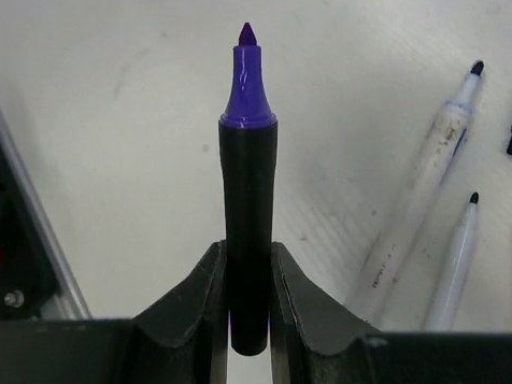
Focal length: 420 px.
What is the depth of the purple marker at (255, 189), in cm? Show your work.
True size ~ 1.3 cm
Opposite edges: (224, 189), (273, 189)
Size in the image = 273 - 224 = 49 px
Distance = focal length * true size / size in the image = 420 * 1.3 / 49 = 11.1 cm
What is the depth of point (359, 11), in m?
0.227
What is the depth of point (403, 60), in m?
0.213
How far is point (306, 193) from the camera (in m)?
0.231
